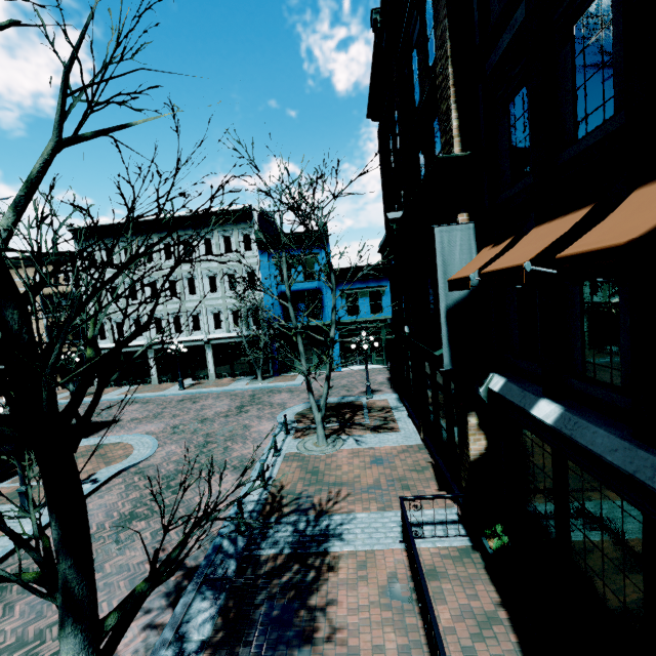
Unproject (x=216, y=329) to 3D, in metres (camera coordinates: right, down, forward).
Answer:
(-9.17, 0.13, 27.03)

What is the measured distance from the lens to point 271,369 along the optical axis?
2702cm

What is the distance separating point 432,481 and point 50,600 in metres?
8.90

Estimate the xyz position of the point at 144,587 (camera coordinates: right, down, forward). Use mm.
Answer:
(-1807, 2551, 3221)

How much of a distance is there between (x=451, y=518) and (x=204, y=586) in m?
5.68

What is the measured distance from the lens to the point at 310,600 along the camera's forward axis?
613 cm

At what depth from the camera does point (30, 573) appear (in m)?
3.15

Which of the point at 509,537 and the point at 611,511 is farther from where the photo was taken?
the point at 509,537

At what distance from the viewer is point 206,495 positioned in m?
10.2

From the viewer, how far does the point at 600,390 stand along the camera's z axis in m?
3.99

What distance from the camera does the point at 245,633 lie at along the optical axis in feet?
18.4

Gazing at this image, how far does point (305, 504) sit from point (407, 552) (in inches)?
125

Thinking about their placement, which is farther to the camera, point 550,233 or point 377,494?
point 377,494

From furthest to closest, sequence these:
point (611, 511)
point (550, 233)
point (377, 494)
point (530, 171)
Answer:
point (377, 494)
point (530, 171)
point (611, 511)
point (550, 233)

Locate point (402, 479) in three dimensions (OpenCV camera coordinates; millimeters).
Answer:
(2237, 4552, 9875)

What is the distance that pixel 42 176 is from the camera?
2.65 m

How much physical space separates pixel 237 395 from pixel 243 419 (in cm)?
538

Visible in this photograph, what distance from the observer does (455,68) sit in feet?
21.2

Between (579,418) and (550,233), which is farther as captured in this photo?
(579,418)

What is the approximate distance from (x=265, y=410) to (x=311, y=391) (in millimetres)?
6492

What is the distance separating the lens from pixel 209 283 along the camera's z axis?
87.8ft

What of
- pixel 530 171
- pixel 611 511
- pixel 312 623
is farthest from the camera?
pixel 312 623

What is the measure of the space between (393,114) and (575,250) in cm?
1373
